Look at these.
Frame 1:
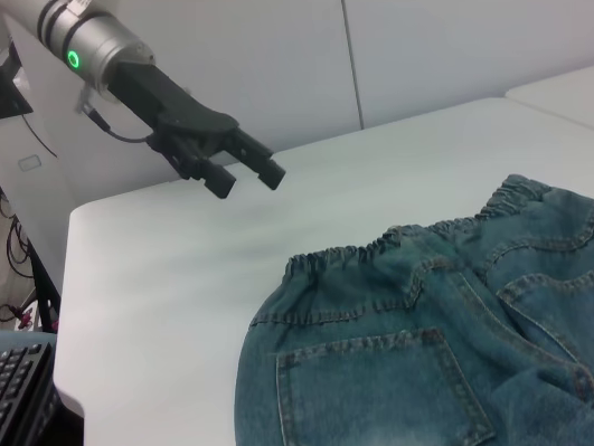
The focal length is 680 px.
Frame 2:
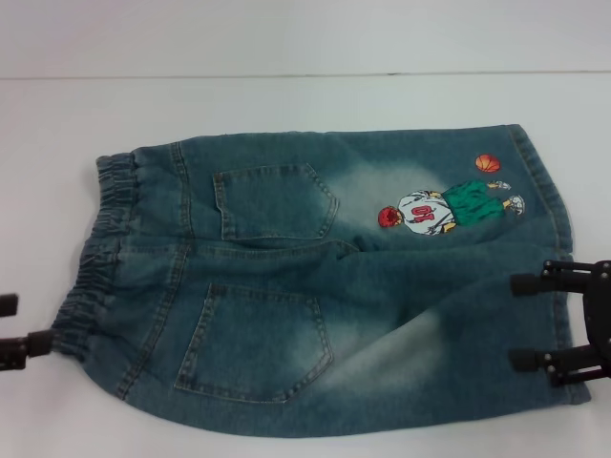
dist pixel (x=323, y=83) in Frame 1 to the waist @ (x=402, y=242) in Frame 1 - 15.5 inches
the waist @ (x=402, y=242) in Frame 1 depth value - 21.6 inches
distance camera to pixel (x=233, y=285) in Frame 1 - 23.2 inches
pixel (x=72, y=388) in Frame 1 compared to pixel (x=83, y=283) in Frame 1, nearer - pixel (x=72, y=388) in Frame 1
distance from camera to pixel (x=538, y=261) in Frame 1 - 19.9 inches
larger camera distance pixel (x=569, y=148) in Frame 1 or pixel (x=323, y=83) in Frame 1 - pixel (x=323, y=83) in Frame 1
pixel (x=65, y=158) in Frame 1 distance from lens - 34.3 inches
